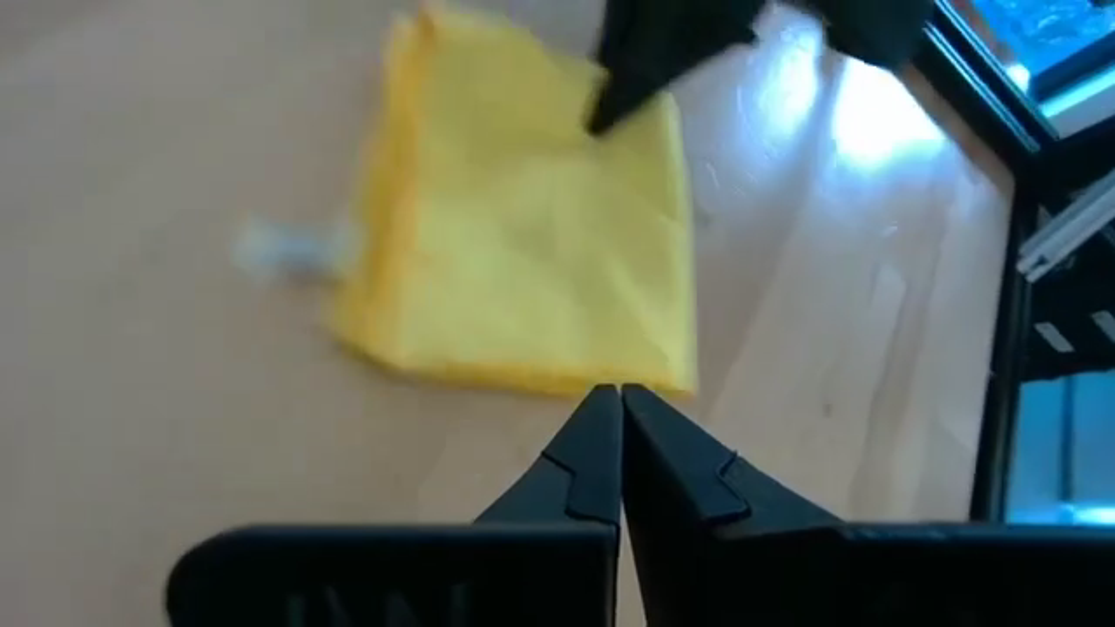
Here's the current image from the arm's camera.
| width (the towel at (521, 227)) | 15.7 cm |
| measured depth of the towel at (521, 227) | 24.3 cm |
